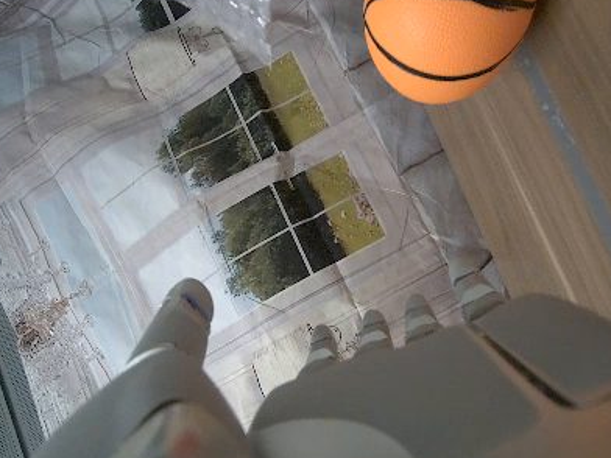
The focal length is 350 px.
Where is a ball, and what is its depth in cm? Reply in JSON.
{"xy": [451, 35], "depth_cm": 21.4}
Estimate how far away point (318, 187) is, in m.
0.540
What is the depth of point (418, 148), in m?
0.540
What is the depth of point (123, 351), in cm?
60.0
